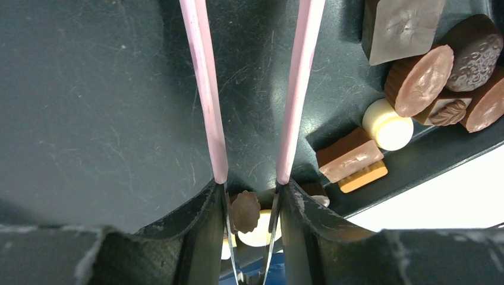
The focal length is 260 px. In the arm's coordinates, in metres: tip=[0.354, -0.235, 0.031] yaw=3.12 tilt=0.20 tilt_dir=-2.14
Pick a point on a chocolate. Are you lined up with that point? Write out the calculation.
Chocolate: at (473, 38)
Going straight down, the gripper lands at: (249, 153)
Error right in the picture ≈ 0.102 m
Error up in the picture ≈ 0.071 m
Picture right, in the arm's axes = (cos(yaw), sin(yaw)) = (cos(3.12), sin(3.12)) = (-1.000, 0.022)
Picture up, in the arm's axes = (-sin(yaw), cos(yaw)) = (-0.022, -1.000)
Move = error right × picture right + error up × picture up = 0.102 × (-1.000, 0.022) + 0.071 × (-0.022, -1.000) = (-0.104, -0.069) m
New position = tip + move = (0.354, -0.235) + (-0.104, -0.069) = (0.250, -0.304) m
Length of the move = √((-0.104)² + (-0.069)²) = 0.125 m
Lined up (within 0.02 m)? 0.125 ≥ 0.02, so no
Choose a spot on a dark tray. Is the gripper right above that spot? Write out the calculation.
Dark tray: at (106, 160)
Going straight down, the gripper lands at: (249, 153)
Error right in the picture ≈ -0.087 m
Error up in the picture ≈ 0.003 m
Picture right, in the arm's axes = (cos(yaw), sin(yaw)) = (cos(3.12), sin(3.12)) = (-1.000, 0.022)
Picture up, in the arm's axes = (-sin(yaw), cos(yaw)) = (-0.022, -1.000)
Move = error right × picture right + error up × picture up = -0.087 × (-1.000, 0.022) + 0.003 × (-0.022, -1.000) = (0.087, -0.005) m
New position = tip + move = (0.354, -0.235) + (0.087, -0.005) = (0.441, -0.240) m
Length of the move = √(0.087² + (-0.005)²) = 0.087 m
Lined up (within 0.02 m)? 0.087 ≥ 0.02, so no
